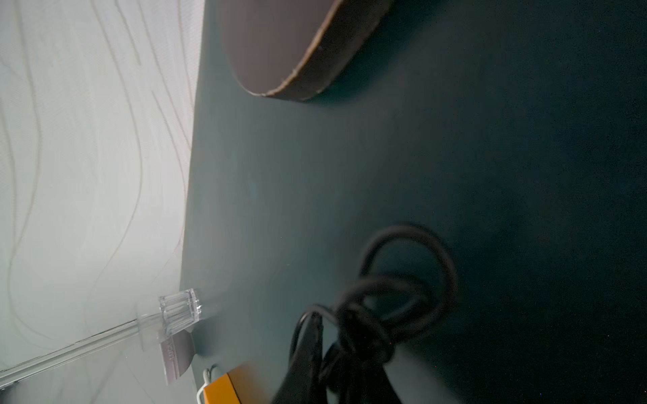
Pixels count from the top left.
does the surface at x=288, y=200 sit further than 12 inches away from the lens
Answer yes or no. no
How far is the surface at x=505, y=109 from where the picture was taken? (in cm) ~5.6 centimeters
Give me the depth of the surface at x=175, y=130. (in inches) ~12.5 inches
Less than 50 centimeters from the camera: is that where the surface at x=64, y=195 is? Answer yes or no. yes
